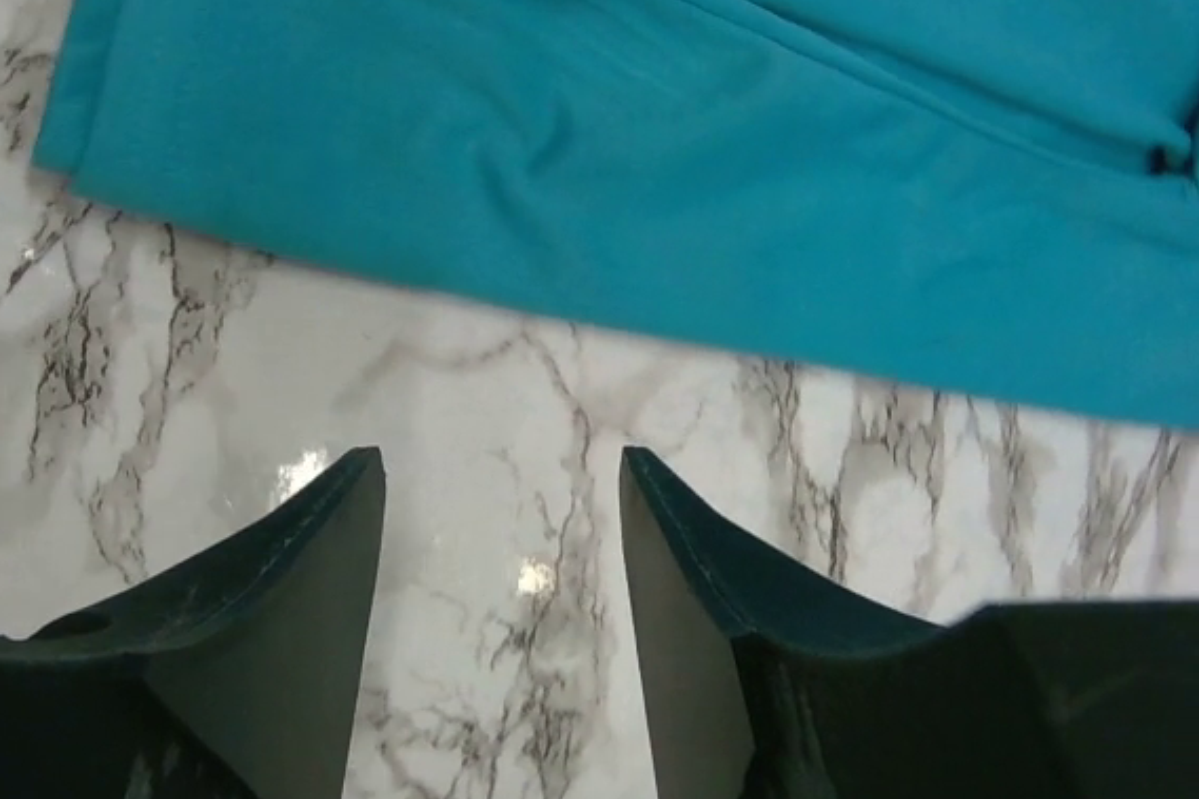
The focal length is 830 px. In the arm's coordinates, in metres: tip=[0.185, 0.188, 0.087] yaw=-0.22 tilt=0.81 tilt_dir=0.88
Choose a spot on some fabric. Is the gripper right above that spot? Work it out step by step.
Fabric: pixel (848, 108)
Spot straight below the gripper: (379, 385)
Gap right in the image ≈ 0.147 m
Gap up in the image ≈ 0.076 m
Image right, in the arm's axes = (cos(yaw), sin(yaw)) = (cos(-0.22), sin(-0.22)) = (0.976, -0.218)
Image up, in the arm's axes = (-sin(yaw), cos(yaw)) = (0.218, 0.976)
Move = gap right · image right + gap up · image up = 0.147 · (0.976, -0.218) + 0.076 · (0.218, 0.976) = (0.160, 0.042) m
New position = tip + move = (0.185, 0.188) + (0.160, 0.042) = (0.345, 0.230) m
Distance to move = √(0.160² + 0.042²) = 0.165 m
Lined up (within 0.02 m)? 0.165 ≥ 0.02, so no
